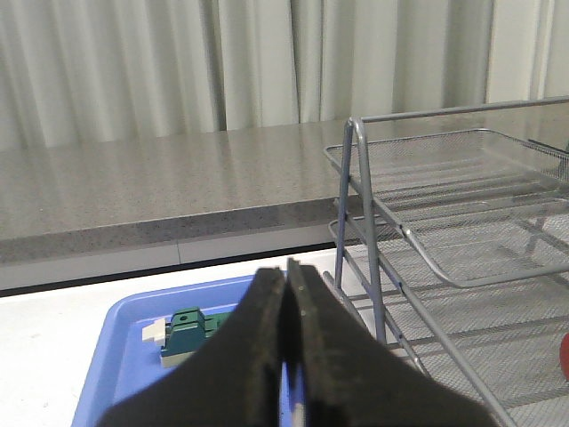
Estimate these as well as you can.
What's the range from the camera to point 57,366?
around 52.6 cm
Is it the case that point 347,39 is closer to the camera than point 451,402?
nope
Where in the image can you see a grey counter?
161,192
